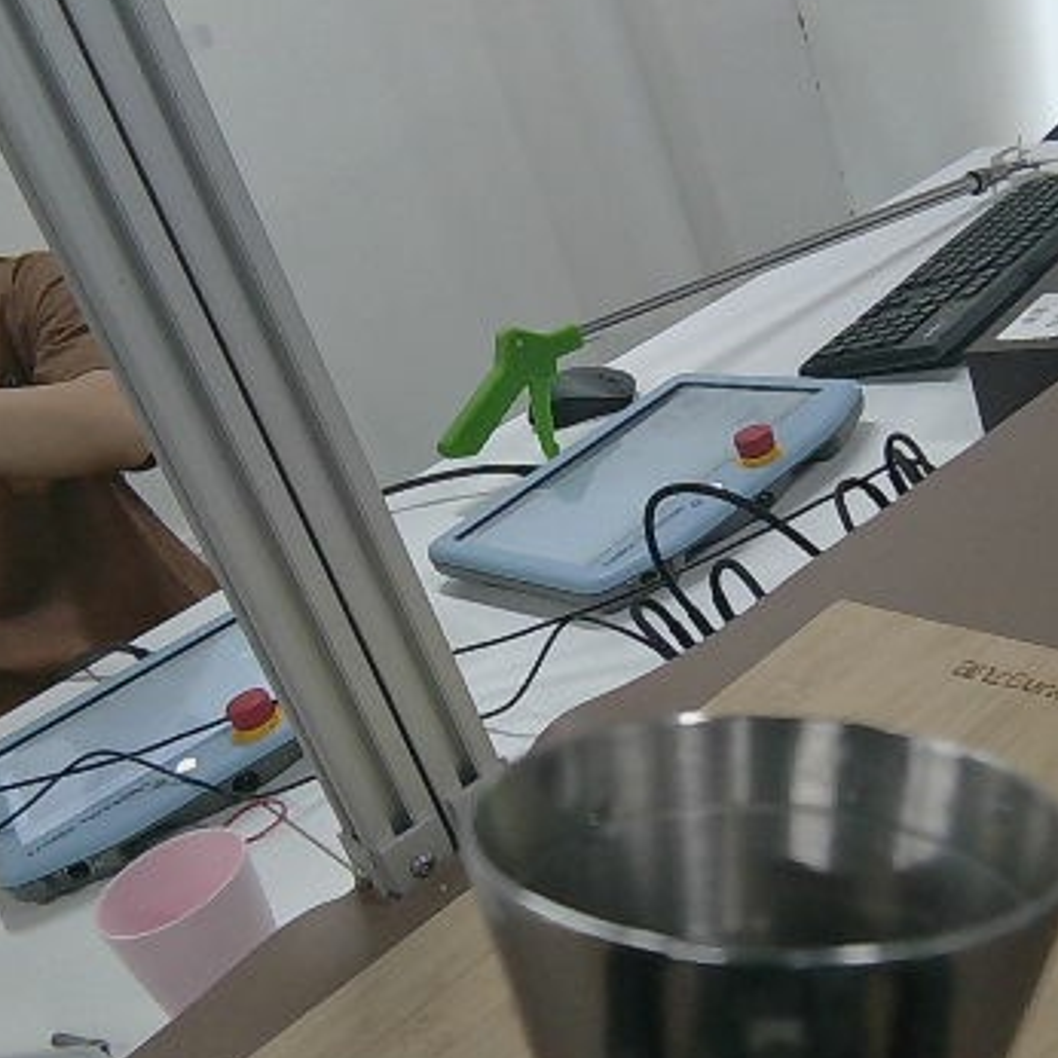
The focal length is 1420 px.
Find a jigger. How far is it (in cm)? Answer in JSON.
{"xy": [778, 928], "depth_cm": 11.9}
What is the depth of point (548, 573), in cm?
96.5
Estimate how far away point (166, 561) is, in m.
1.466
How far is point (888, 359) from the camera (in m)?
1.129
